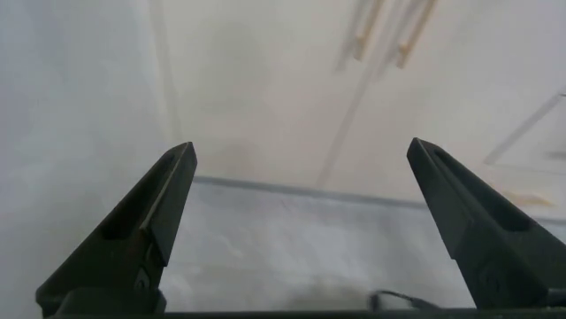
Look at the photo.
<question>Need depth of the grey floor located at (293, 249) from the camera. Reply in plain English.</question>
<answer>From the lens, the grey floor located at (293, 249) is about 33.6 in away.</answer>
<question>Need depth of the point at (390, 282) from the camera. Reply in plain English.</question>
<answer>From the lens, the point at (390, 282) is about 33.2 in away.</answer>
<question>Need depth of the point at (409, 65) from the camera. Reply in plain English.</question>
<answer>From the lens, the point at (409, 65) is about 21.6 in away.</answer>
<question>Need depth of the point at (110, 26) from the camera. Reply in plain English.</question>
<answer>From the lens, the point at (110, 26) is about 16.2 in away.</answer>
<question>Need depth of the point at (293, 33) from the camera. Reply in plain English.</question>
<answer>From the lens, the point at (293, 33) is about 19.8 in away.</answer>
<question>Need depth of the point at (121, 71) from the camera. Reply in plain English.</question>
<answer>From the lens, the point at (121, 71) is about 18.2 in away.</answer>
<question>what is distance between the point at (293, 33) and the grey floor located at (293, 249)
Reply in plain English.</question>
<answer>The estimated distance from the grey floor located at (293, 249) to the point at (293, 33) is 23.7 in.</answer>
